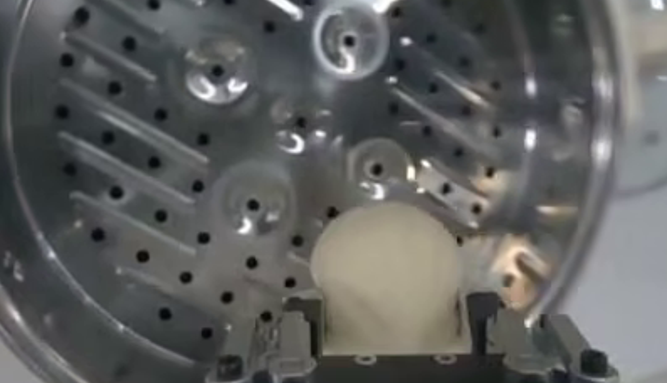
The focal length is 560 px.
Operator: From the camera's point of view, which is nearer: the surface at <116, 351> or the surface at <442, 39>?
Robot: the surface at <116, 351>
Operator: The perforated tray at <229, 126> is how far from the camera?
Robot: 29.4 cm
Operator: Distance of the surface at <590, 42> from the lens?
Robot: 26.4 cm
Operator: I want to know how far the surface at <546, 276> is from the surface at <136, 333>.
Robot: 21.6 cm
Operator: Say how far the perforated tray at <229, 126> is from the surface at <383, 120>.
Robot: 8.5 cm
Operator: How far would I have to move to get from the surface at <131, 160> to the surface at <590, 42> in a straight line?
Robot: 23.8 cm
